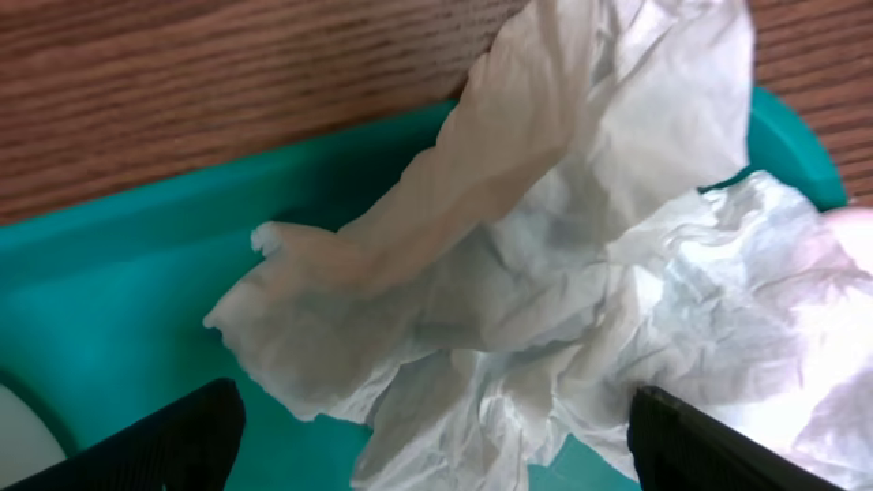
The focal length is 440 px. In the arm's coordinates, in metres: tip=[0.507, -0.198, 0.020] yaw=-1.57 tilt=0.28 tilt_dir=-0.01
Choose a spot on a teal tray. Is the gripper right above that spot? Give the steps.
Teal tray: pixel (119, 266)
Spot straight below the gripper: (435, 403)
Error right in the picture ≈ -0.078 m
Error up in the picture ≈ 0.025 m
Picture right, in the arm's axes = (cos(yaw), sin(yaw)) = (cos(-1.57), sin(-1.57)) = (0.001, -1.000)
Picture up, in the arm's axes = (-sin(yaw), cos(yaw)) = (1.000, 0.001)
Move = error right · picture right + error up · picture up = -0.078 · (0.001, -1.000) + 0.025 · (1.000, 0.001) = (0.025, 0.078) m
Target = tip + move = (0.507, -0.198) + (0.025, 0.078) = (0.532, -0.120) m
Distance to move = √(0.025² + 0.078²) = 0.082 m
Lined up (within 0.02 m)? 0.082 ≥ 0.02, so no
